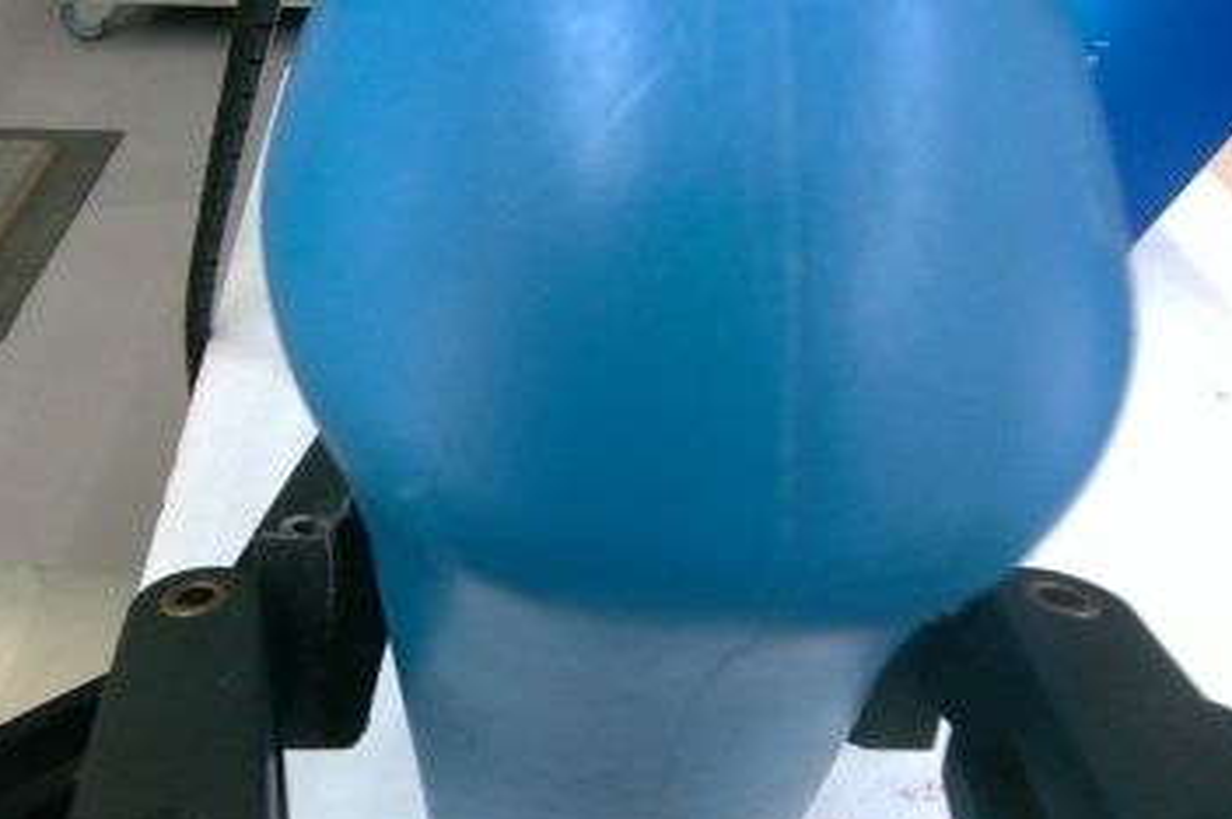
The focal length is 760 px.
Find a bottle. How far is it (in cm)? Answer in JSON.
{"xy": [694, 246], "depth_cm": 4.3}
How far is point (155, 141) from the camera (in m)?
1.492
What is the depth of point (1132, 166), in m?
0.290
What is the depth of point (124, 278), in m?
1.255
